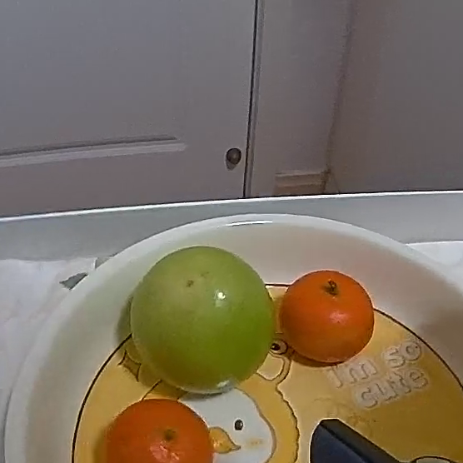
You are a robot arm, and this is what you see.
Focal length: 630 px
(1) quick q: the orange at <154, 451> or the green apple at <201, 312>, which is smaller in real life?
Solution: the orange
(2) Which horizontal direction in the frame leads the orange at <154, 451> to the white plate at <284, 245>?
Solution: right
(3) To get the white plate at <284, 245> over to the green apple at <201, 312>, would it have to go right or left in the image?
Solution: left
(4) The orange at <154, 451> is the goal: which vertical direction on screen gets the green apple at <201, 312> there?
Solution: down
